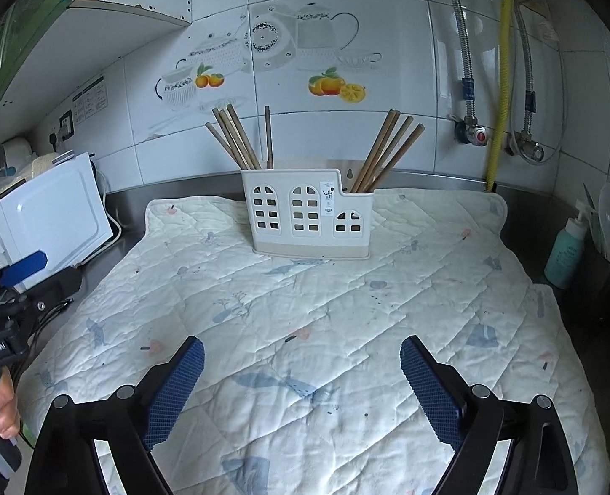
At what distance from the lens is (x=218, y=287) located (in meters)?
0.35

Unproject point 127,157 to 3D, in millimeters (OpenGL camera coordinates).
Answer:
(-447, 238, -517)

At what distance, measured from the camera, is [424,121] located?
0.40 meters

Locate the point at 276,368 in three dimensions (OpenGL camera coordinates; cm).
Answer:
(-2.8, -11.9, -23.5)

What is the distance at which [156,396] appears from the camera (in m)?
0.06

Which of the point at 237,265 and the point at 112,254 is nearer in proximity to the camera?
the point at 237,265

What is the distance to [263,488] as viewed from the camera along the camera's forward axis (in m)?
0.13

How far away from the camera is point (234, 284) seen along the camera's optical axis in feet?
1.18

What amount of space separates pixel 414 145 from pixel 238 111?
336 millimetres

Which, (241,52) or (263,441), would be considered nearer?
(263,441)

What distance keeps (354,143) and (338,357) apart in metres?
0.37

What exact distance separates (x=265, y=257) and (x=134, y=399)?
0.36 metres

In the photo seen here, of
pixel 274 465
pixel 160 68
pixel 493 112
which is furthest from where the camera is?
pixel 160 68

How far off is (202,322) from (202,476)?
0.19 metres

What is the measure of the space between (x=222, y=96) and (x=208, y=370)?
1.545 ft

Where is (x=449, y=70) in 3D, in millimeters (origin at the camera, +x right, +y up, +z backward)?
(258, 325, -332)

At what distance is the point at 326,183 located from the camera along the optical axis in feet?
1.13

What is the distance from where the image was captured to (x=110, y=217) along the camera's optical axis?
1.845 ft

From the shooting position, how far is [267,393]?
20.9cm

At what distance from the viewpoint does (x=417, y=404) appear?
0.18 m

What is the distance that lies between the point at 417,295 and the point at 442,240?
177 millimetres

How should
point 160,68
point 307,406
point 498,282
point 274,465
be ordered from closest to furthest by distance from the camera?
1. point 274,465
2. point 307,406
3. point 498,282
4. point 160,68

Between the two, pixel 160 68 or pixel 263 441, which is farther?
pixel 160 68
